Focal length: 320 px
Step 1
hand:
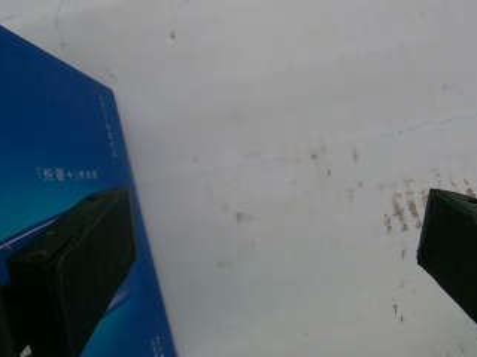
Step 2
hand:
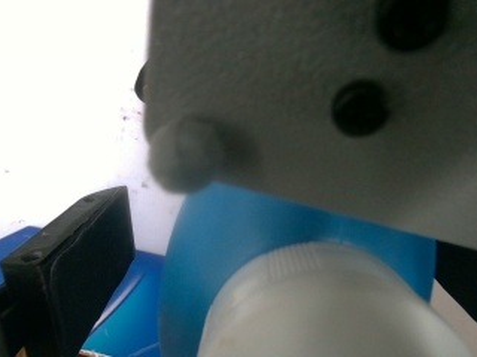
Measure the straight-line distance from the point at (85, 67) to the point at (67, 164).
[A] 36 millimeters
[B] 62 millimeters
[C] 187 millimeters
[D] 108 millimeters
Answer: [D]
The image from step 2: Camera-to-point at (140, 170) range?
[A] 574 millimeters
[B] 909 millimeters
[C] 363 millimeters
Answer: [C]
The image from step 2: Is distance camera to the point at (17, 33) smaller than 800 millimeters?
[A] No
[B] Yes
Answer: [B]
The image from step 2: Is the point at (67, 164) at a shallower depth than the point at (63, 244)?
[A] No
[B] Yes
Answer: [A]
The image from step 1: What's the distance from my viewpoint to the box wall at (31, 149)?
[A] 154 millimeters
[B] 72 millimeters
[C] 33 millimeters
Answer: [A]
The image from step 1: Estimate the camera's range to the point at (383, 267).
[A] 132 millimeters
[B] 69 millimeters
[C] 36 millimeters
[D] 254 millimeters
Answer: [D]
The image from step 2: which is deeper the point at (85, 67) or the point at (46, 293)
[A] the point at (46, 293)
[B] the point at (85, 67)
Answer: [B]
